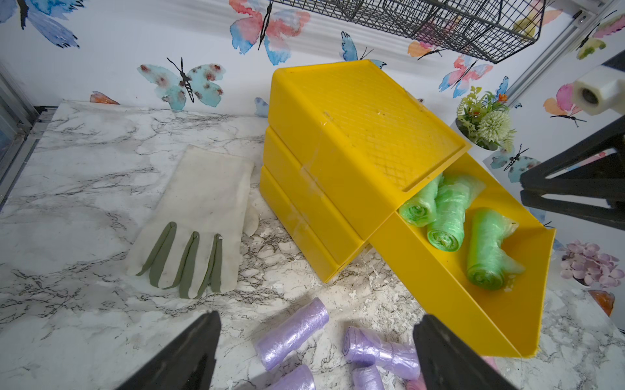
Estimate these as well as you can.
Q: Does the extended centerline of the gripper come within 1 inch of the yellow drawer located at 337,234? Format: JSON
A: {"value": false}
